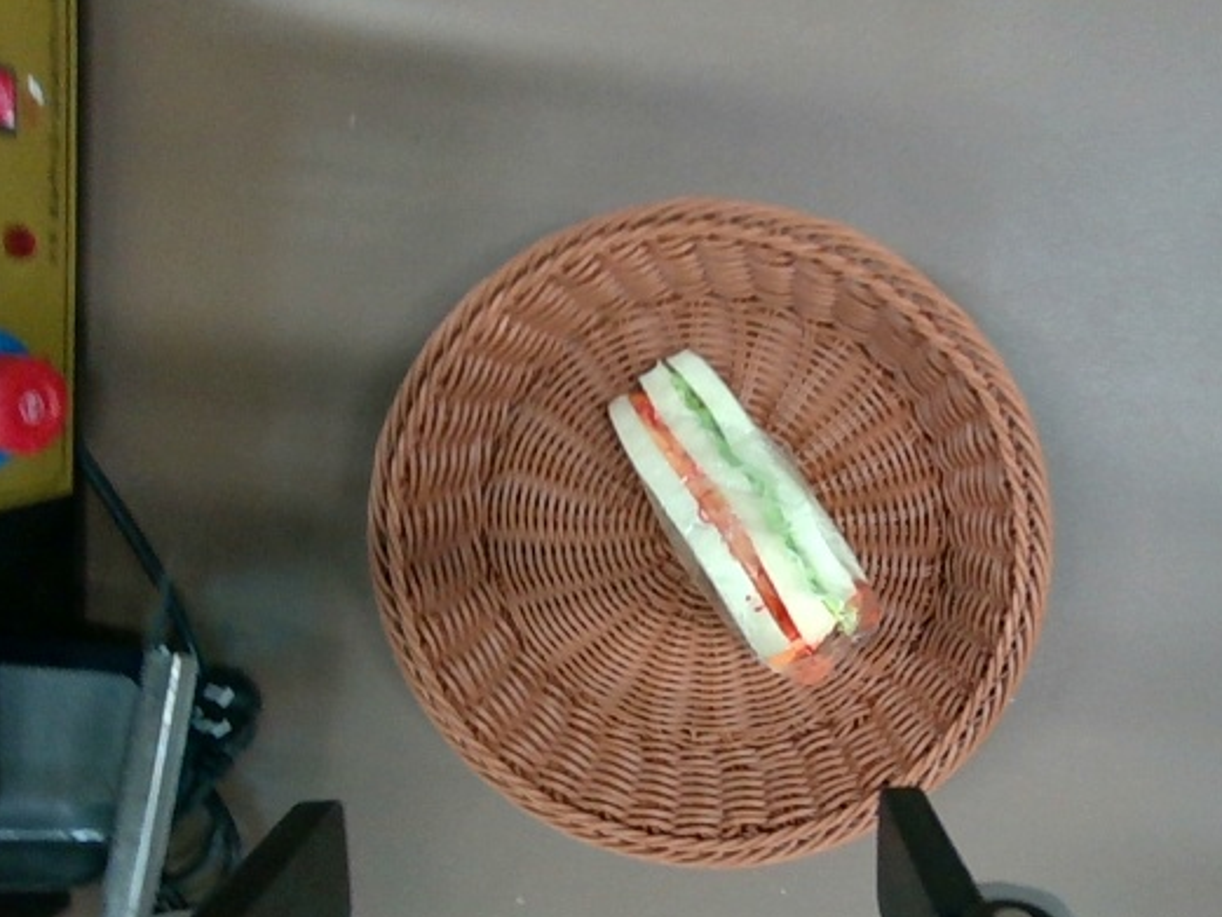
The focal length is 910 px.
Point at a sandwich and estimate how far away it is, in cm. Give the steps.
Location: (784, 575)
Endpoints: (692, 554), (800, 479)
Size in the image = √((800 − 692)² + (554 − 479)²) = 131 px
Actual size ≈ 4.9 cm
Distance from the camera = focal length × actual size ÷ size in the image = 910 × 4.9 ÷ 131 = 34.0 cm
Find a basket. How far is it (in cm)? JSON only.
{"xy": [561, 650], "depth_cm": 44.2}
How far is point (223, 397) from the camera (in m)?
0.439
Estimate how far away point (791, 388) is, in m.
0.412
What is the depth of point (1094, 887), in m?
0.472
